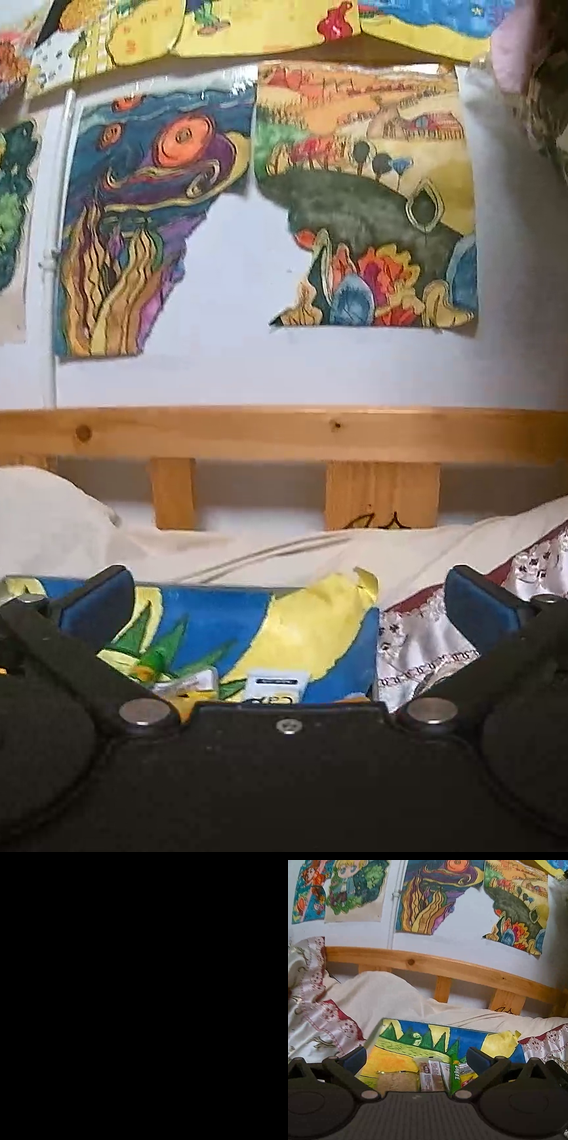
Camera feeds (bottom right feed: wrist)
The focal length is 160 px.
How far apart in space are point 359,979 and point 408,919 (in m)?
0.252

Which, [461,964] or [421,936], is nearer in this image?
[461,964]

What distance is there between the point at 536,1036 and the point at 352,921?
0.717m

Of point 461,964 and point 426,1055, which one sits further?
point 461,964

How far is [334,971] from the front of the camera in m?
0.506

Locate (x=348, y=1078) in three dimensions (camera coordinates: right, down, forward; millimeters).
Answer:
(-40, 40, 67)

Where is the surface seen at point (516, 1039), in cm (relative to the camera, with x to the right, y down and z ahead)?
(22.8, 9.6, 35.4)

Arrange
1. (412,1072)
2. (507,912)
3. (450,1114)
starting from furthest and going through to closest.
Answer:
(507,912) > (412,1072) > (450,1114)

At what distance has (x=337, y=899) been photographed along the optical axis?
454 millimetres

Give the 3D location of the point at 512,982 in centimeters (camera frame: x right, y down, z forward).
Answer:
(26.8, -5.9, 45.0)

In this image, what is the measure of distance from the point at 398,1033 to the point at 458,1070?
0.178 meters

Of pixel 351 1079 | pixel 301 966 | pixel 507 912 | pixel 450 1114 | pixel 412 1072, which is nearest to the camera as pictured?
pixel 450 1114

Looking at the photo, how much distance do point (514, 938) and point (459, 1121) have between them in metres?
0.568

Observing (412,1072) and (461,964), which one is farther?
(461,964)

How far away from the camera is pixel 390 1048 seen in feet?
1.147

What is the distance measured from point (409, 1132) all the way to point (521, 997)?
537 millimetres

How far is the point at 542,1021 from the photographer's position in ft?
1.348

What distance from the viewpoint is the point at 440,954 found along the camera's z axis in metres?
0.515

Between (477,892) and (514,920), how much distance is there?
6.10 inches

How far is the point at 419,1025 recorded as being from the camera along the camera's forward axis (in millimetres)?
398

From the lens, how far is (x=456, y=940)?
19.43 inches

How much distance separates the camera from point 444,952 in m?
0.512

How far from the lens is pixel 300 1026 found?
274 millimetres
